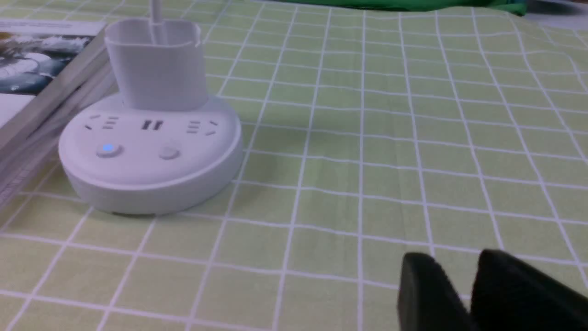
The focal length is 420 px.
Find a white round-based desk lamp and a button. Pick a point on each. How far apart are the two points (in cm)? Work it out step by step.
White round-based desk lamp: pixel (152, 144), depth ~ 30.5 cm
Button: pixel (109, 150), depth ~ 29.4 cm
Offset in the image plane ~ 2.6 cm
Depth offset = 30.5 - 29.4 = 1.1 cm
Distance = sqrt(offset in the image plane**2 + depth offset**2) = sqrt(2.6**2 + 1.1**2) = 2.8 cm
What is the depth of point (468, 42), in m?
0.514
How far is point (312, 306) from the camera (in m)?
0.248
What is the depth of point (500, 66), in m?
0.473
